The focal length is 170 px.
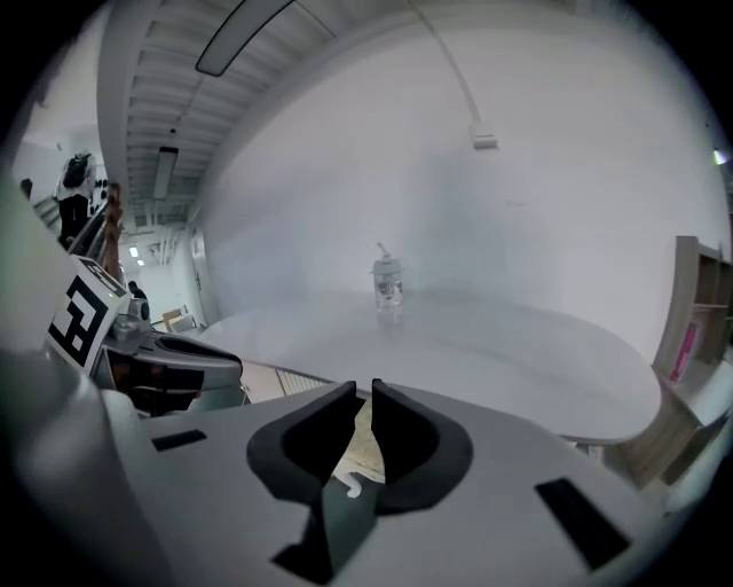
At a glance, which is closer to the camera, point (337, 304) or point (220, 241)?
point (337, 304)

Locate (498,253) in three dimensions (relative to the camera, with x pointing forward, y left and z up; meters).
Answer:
(0.485, -0.448, 0.139)

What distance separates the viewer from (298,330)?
1.299 ft

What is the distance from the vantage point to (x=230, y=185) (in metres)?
1.178

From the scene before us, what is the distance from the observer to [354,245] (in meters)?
0.744

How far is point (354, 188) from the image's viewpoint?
0.678m

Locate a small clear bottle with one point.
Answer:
[388, 281]

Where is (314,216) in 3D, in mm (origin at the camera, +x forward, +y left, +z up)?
(814, 253, 402)

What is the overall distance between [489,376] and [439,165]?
661 millimetres

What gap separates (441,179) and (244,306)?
174.2 centimetres

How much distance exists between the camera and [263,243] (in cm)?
106.9

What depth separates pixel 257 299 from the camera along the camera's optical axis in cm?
127.4

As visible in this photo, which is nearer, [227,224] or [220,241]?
[227,224]

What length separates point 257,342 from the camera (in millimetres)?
350

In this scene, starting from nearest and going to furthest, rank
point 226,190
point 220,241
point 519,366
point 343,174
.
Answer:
point 519,366
point 343,174
point 226,190
point 220,241

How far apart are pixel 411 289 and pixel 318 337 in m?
0.437

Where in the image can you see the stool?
(356, 453)

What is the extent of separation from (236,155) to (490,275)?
6.678ft

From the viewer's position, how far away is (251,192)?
1.041 meters
